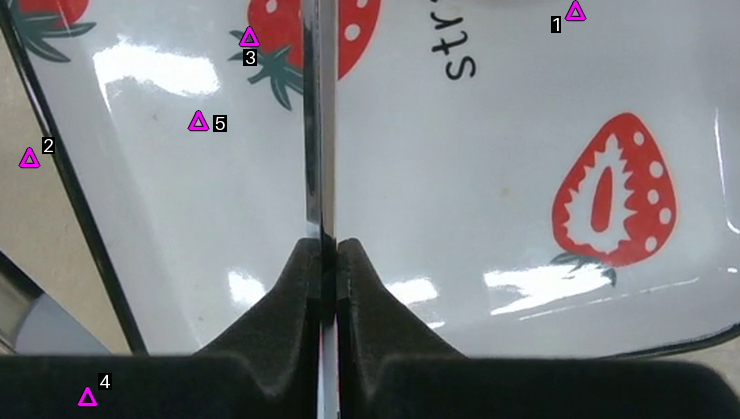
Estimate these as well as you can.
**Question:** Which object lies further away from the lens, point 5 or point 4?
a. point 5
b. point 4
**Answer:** a.

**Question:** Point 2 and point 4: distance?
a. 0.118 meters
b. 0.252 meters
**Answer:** b.

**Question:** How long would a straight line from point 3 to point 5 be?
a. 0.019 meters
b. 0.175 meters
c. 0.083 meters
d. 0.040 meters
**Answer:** d.

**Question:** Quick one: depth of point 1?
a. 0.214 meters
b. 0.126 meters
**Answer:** a.

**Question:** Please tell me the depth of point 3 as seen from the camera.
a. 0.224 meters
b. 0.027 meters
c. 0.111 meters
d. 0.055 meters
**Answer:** a.

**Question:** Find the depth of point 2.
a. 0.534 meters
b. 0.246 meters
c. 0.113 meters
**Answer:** b.

